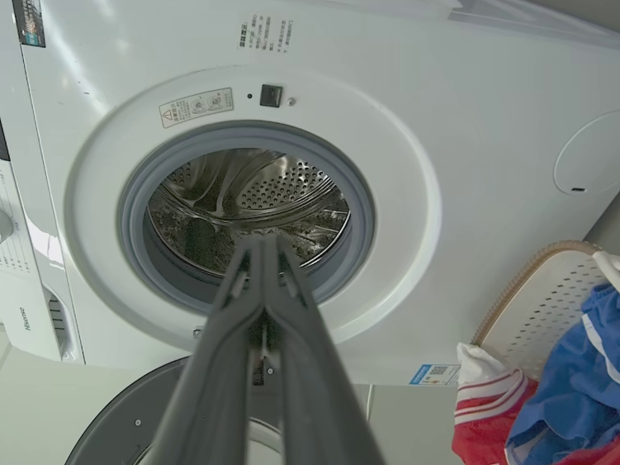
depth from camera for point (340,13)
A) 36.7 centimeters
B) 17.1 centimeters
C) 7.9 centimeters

A

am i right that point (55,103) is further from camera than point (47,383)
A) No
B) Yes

A

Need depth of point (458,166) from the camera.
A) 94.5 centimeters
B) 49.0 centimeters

B

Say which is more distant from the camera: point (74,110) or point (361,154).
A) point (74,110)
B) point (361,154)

B

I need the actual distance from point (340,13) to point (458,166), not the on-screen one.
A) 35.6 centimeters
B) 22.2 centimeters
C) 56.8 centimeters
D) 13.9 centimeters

B

